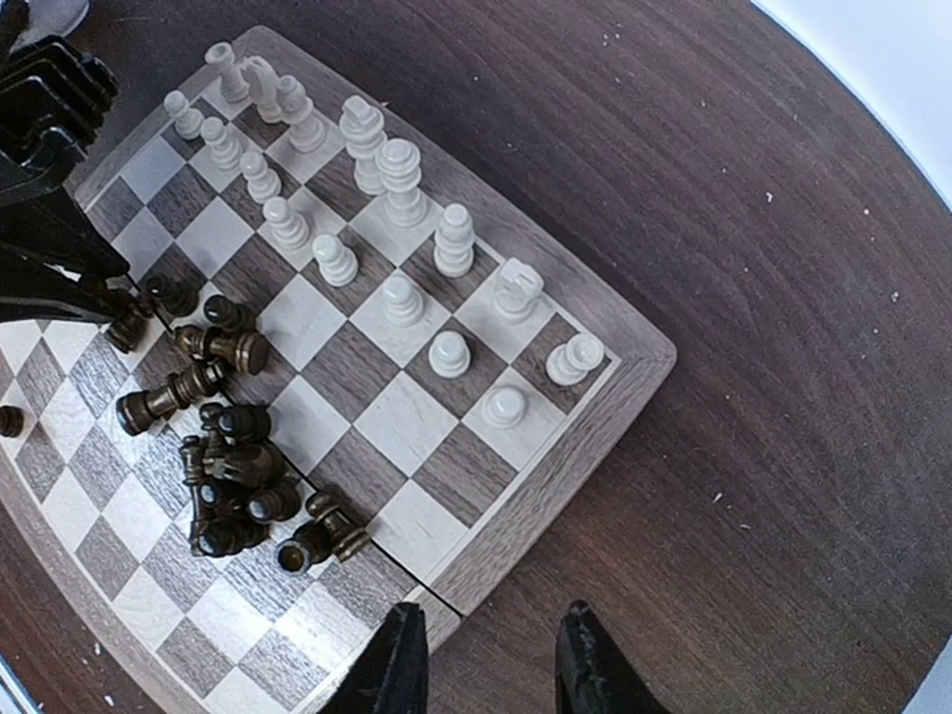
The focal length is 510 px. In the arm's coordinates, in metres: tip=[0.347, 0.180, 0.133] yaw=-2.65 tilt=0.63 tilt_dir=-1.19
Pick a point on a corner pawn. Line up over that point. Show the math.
Corner pawn: at (405, 304)
Going straight down, the gripper lands at: (472, 548)
Offset right in the image ≈ -0.025 m
Offset up in the image ≈ 0.093 m
Image right, in the arm's axes = (cos(yaw), sin(yaw)) = (cos(-2.65), sin(-2.65)) = (-0.882, -0.472)
Image up, in the arm's axes = (-sin(yaw), cos(yaw)) = (0.472, -0.882)
Move = offset right × image right + offset up × image up = -0.025 × (-0.882, -0.472) + 0.093 × (0.472, -0.882) = (0.066, -0.070) m
New position = tip + move = (0.347, 0.180) + (0.066, -0.070) = (0.413, 0.110) m
Distance to move = √(0.066² + (-0.070)²) = 0.096 m
Lined up already (within 0.02 m)? 0.096 ≥ 0.02, so no
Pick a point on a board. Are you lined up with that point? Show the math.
Board: at (454, 494)
Going straight down, the gripper lands at: (472, 548)
Offset right in the image ≈ -0.007 m
Offset up in the image ≈ 0.022 m
Image right, in the arm's axes = (cos(yaw), sin(yaw)) = (cos(-2.65), sin(-2.65)) = (-0.882, -0.472)
Image up, in the arm's axes = (-sin(yaw), cos(yaw)) = (0.472, -0.882)
Move = offset right × image right + offset up × image up = -0.007 × (-0.882, -0.472) + 0.022 × (0.472, -0.882) = (0.017, -0.016) m
New position = tip + move = (0.347, 0.180) + (0.017, -0.016) = (0.364, 0.164) m
Distance to move = √(0.017² + (-0.016)²) = 0.023 m
Lined up (within 0.02 m)? 0.023 ≥ 0.02, so no
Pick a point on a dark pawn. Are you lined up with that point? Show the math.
Dark pawn: at (229, 316)
Going straight down, the gripper lands at: (472, 548)
Offset right in the image ≈ -0.091 m
Offset up in the image ≈ 0.086 m
Image right, in the arm's axes = (cos(yaw), sin(yaw)) = (cos(-2.65), sin(-2.65)) = (-0.882, -0.472)
Image up, in the arm's axes = (-sin(yaw), cos(yaw)) = (0.472, -0.882)
Move = offset right × image right + offset up × image up = -0.091 × (-0.882, -0.472) + 0.086 × (0.472, -0.882) = (0.121, -0.033) m
New position = tip + move = (0.347, 0.180) + (0.121, -0.033) = (0.468, 0.147) m
Distance to move = √(0.121² + (-0.033)²) = 0.125 m
Lined up (within 0.02 m)? 0.125 ≥ 0.02, so no
